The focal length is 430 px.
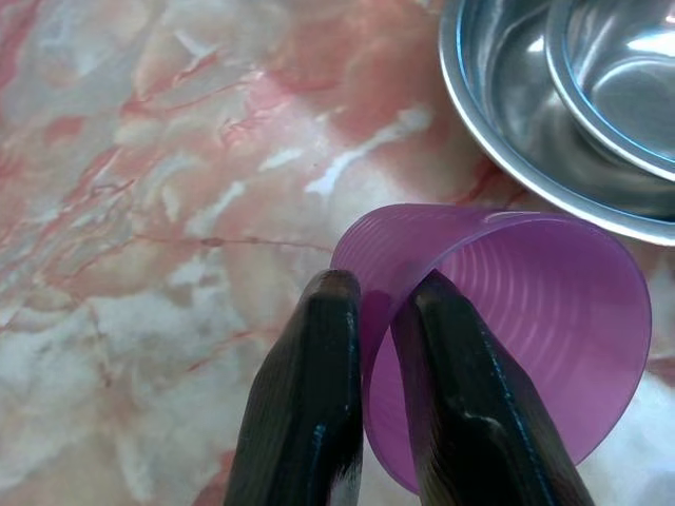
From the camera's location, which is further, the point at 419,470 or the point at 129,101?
the point at 129,101

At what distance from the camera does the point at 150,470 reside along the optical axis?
7.58 inches

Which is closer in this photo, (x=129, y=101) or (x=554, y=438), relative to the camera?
(x=554, y=438)

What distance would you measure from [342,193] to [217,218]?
0.066 m

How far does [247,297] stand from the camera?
0.207 metres

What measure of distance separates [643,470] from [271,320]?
158mm

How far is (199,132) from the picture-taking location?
24.1 cm

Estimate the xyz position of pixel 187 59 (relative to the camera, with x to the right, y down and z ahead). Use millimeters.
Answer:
(-93, -119, 260)

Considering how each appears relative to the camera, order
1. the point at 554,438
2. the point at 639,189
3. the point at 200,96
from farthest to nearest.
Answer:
1. the point at 200,96
2. the point at 639,189
3. the point at 554,438

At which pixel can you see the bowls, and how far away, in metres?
(496, 95), 0.212 metres

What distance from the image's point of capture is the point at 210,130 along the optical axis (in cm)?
24.0

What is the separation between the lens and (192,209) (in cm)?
22.7

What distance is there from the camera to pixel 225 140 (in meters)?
0.236

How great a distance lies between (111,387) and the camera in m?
0.207

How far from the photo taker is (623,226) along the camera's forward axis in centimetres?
14.3

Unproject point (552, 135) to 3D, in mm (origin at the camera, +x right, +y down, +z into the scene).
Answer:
(101, -57, 202)

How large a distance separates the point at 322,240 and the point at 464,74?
0.097 metres

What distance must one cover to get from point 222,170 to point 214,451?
0.457ft
